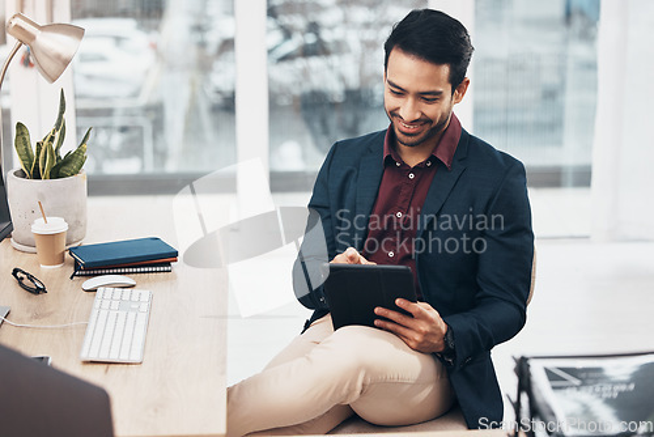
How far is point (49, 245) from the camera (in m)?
3.303
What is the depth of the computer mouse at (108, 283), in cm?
318.5
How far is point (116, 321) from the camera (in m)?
2.963
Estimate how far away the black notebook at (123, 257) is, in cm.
329.7
